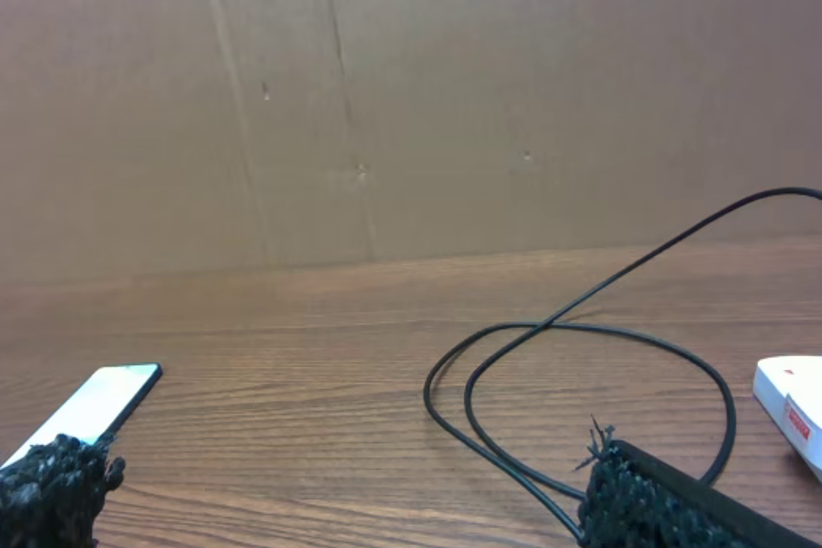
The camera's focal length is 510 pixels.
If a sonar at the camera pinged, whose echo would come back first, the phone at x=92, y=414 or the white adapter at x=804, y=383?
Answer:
The white adapter.
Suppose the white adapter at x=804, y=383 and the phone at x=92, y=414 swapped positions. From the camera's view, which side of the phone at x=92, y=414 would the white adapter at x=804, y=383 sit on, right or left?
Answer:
Left.
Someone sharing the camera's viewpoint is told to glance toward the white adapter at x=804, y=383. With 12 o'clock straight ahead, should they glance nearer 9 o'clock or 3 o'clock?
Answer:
3 o'clock.
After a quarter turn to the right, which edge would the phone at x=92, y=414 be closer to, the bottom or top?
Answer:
Top.
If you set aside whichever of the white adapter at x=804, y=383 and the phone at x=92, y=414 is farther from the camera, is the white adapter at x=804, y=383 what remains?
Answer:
Yes.
